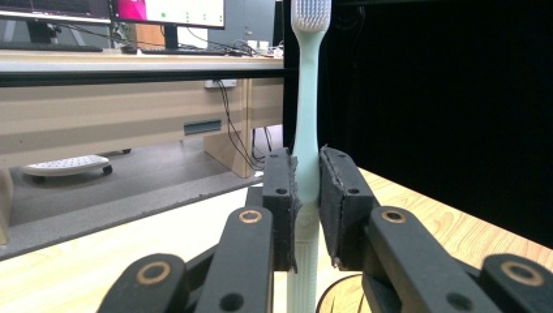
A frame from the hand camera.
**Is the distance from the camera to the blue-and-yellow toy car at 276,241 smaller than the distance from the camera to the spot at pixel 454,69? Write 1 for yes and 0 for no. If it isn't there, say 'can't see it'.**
can't see it

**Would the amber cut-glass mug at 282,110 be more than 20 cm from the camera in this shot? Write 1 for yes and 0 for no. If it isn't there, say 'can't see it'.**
can't see it

